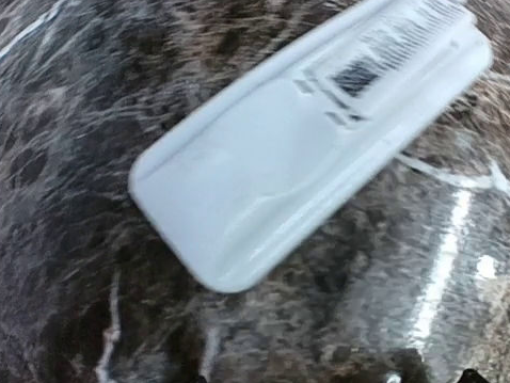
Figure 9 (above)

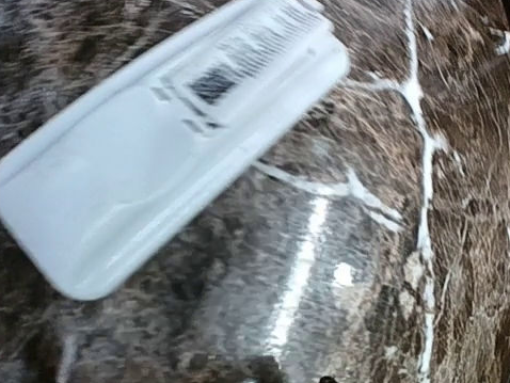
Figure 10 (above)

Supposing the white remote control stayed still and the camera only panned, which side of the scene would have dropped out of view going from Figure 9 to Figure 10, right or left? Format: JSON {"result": "left"}
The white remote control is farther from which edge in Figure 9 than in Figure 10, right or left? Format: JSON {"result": "left"}
